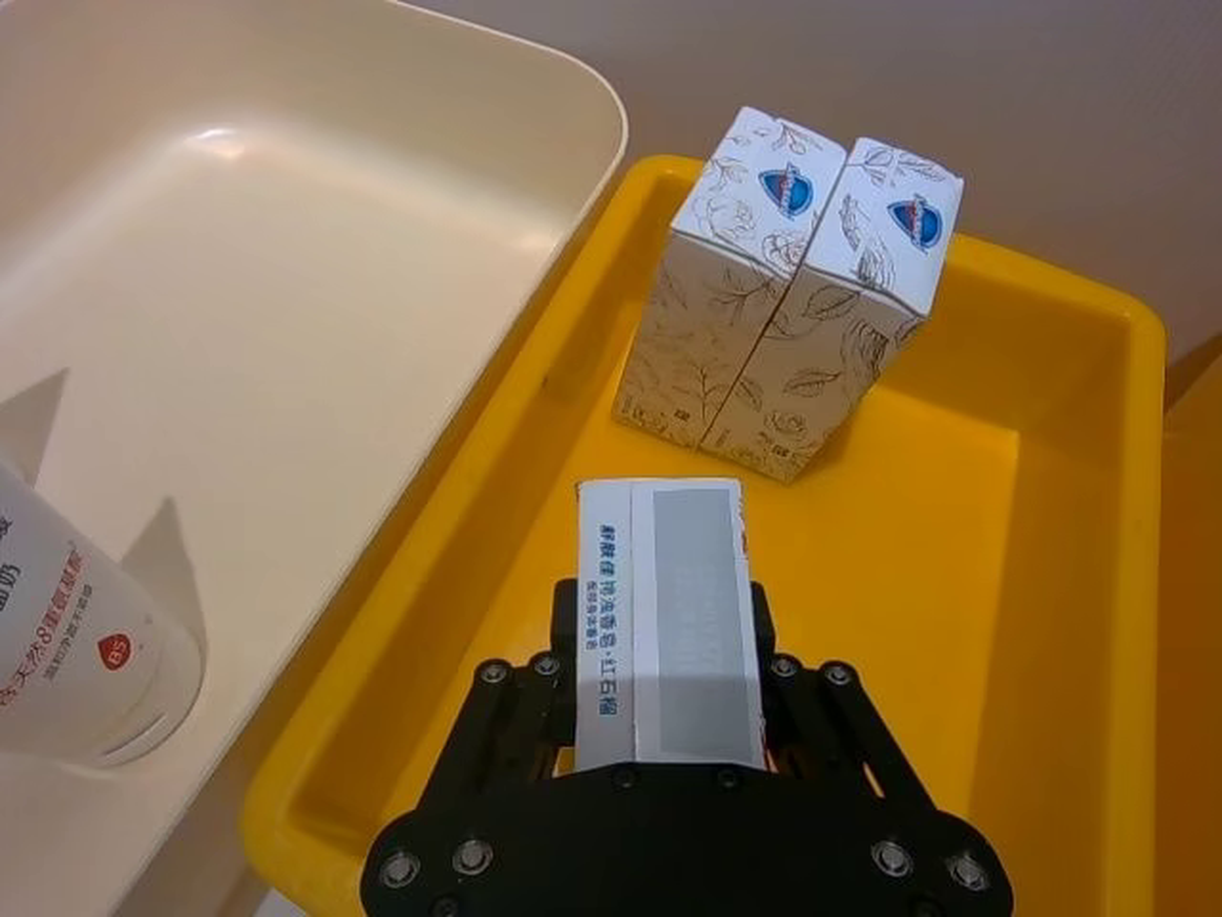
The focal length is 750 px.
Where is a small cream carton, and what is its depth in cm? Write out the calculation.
Pixel: (665, 614)
Edge pixels: (578, 624), (755, 623)
Apparent size = sqrt((755 - 578)^2 + (624 - 623)^2) = 177 px
Actual size ≈ 3.4 cm
Depth = focal length * actual size / apparent size = 750 * 3.4 / 177 = 14.4 cm
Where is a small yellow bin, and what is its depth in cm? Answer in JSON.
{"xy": [1070, 572], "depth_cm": 21.4}
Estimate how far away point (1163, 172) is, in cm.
22.7
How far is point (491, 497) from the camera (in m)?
0.204
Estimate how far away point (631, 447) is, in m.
0.278
